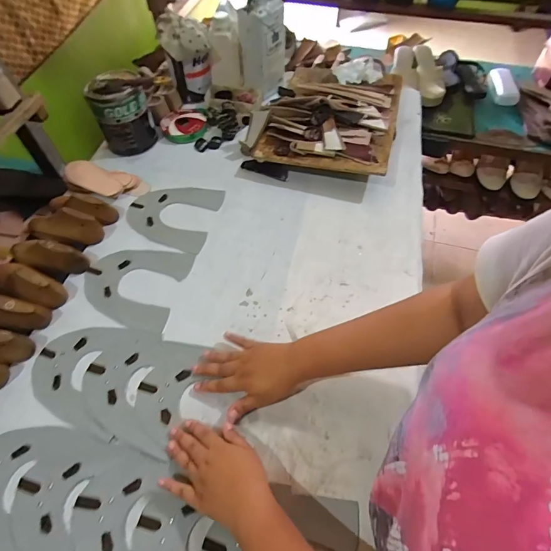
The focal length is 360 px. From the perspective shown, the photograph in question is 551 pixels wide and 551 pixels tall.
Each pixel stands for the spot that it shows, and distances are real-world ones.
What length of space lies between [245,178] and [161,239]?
0.211 metres

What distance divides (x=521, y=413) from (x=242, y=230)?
1.722ft

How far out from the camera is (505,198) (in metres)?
1.233

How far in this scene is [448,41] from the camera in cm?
138.3

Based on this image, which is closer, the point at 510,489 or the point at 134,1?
the point at 510,489

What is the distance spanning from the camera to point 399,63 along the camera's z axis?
102.0 cm

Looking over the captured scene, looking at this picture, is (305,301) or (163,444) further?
(305,301)

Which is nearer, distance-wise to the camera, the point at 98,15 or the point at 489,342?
the point at 489,342

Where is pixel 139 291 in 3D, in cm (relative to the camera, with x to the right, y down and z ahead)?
(-22.1, 2.6, 58.4)

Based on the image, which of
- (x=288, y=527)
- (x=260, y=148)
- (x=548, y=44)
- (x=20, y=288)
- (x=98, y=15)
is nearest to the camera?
(x=288, y=527)

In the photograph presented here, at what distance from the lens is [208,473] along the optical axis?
0.398 m

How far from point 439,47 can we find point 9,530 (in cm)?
180.1

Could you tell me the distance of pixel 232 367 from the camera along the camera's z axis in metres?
0.487

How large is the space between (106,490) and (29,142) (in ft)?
2.674

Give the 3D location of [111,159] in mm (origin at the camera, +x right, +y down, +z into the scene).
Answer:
(-342, -241, 746)

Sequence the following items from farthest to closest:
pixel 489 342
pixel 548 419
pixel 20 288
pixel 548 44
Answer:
pixel 548 44
pixel 20 288
pixel 489 342
pixel 548 419

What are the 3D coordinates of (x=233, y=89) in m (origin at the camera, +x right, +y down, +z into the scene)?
(-0.100, -0.447, 0.861)

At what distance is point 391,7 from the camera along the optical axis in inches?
36.81

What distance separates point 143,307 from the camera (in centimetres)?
57.1

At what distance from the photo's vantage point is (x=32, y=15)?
1.038 metres

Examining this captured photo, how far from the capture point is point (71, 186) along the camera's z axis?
689 millimetres

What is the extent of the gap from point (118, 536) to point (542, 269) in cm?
49.1

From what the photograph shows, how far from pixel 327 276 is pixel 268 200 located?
0.642 ft
